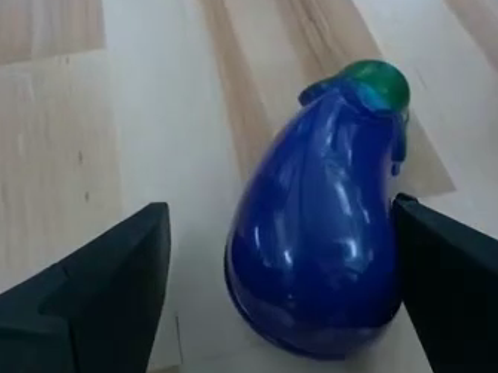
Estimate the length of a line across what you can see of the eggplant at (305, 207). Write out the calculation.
True size: about 3.0 cm
Endpoints: (239, 204), (390, 211)
Apparent size = sqrt((390 - 239)^2 + (211 - 204)^2) = 151 px
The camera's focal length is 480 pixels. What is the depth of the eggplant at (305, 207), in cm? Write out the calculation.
Distance from the camera = focal length * true size / apparent size = 480 * 3.0 / 151 = 9.5 cm
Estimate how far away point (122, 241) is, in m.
0.084
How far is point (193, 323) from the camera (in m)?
0.108
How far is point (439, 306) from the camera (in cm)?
8.3
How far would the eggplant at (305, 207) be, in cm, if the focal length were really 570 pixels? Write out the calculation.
Distance from the camera = focal length * true size / apparent size = 570 * 3.0 / 151 = 11.3 cm
